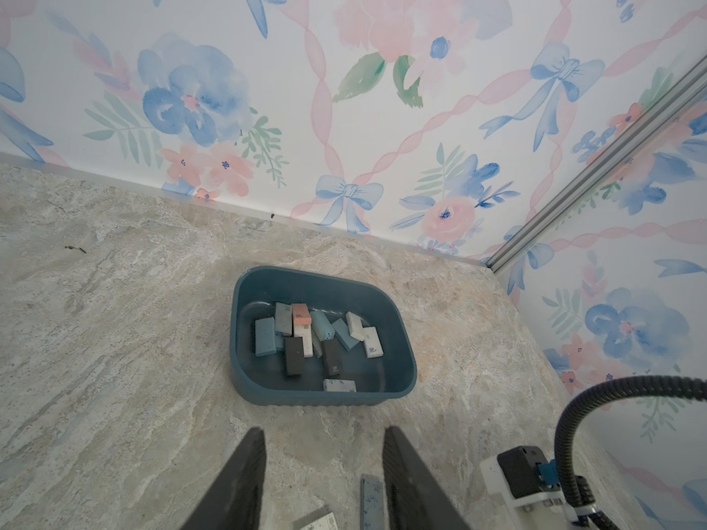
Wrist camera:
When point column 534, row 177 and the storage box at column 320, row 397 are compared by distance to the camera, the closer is the storage box at column 320, row 397.
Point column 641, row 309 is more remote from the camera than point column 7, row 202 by 294 mm.
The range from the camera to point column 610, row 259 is 684 mm.
